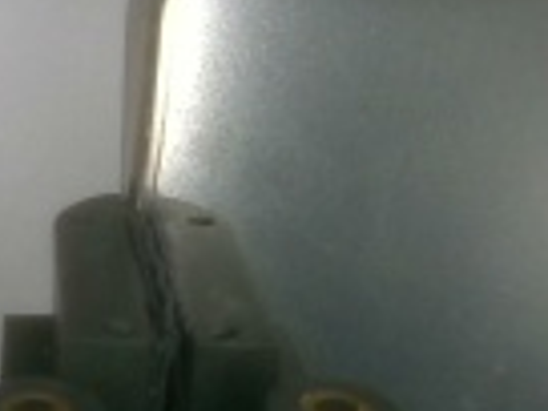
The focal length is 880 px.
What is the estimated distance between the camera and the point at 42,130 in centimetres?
19.7

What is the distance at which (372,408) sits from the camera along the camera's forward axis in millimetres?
75

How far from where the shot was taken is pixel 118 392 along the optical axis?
0.077 m

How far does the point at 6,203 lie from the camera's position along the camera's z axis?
18.9 cm

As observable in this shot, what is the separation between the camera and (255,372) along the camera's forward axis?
0.078 m

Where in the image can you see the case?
(505, 171)

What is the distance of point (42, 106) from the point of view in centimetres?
19.9
